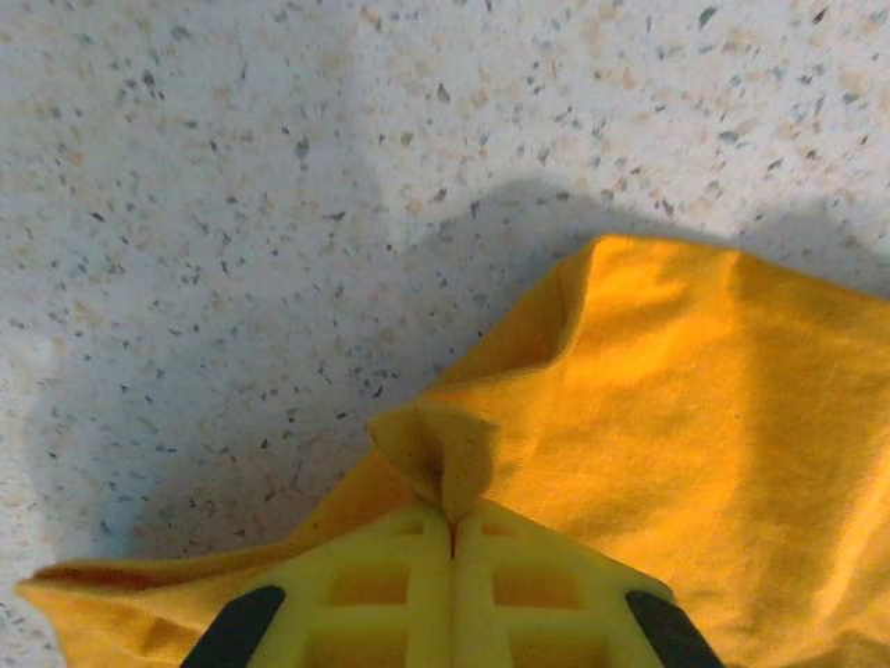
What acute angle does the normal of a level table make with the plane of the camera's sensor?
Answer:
79°
